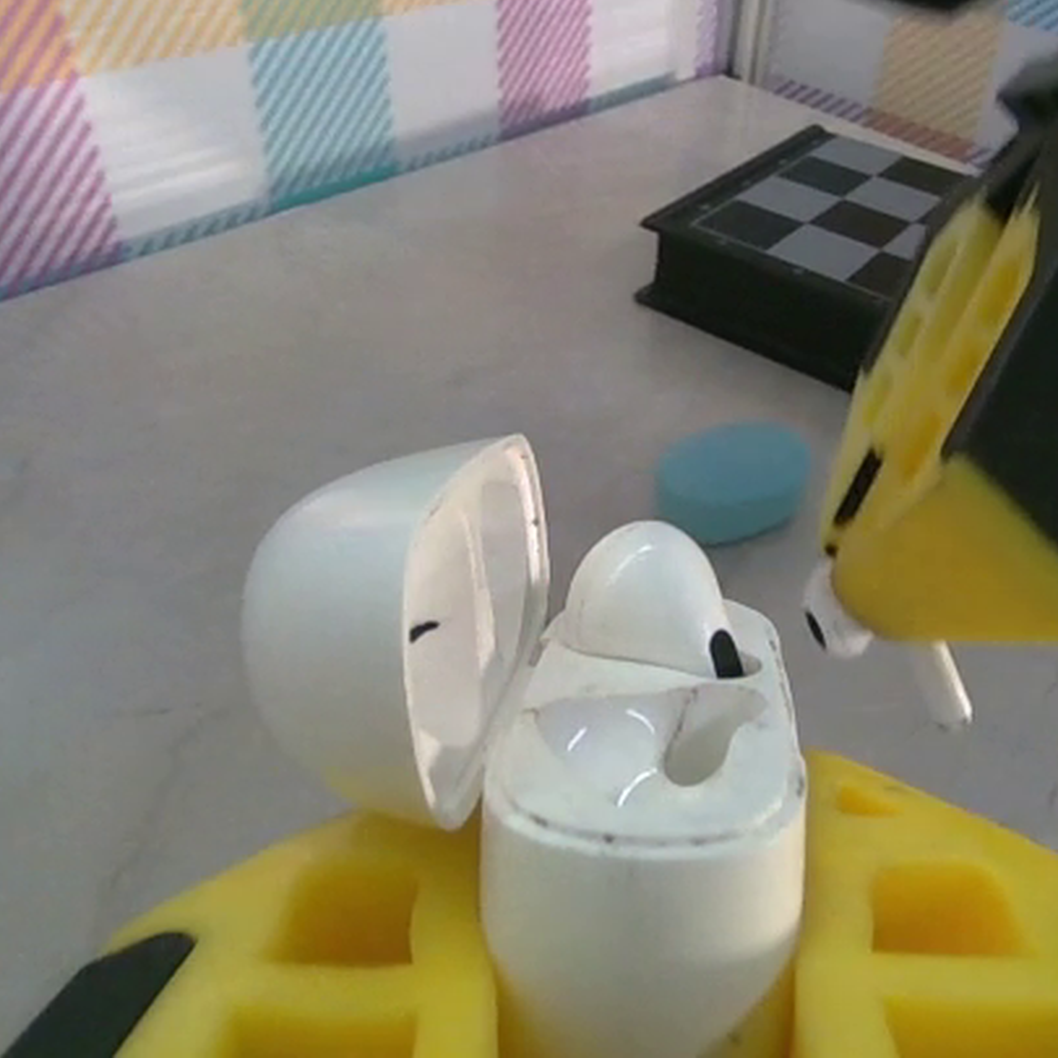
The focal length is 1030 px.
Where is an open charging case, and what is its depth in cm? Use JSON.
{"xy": [642, 850], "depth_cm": 5.4}
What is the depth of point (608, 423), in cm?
42.7
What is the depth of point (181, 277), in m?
0.494
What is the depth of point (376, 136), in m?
0.620
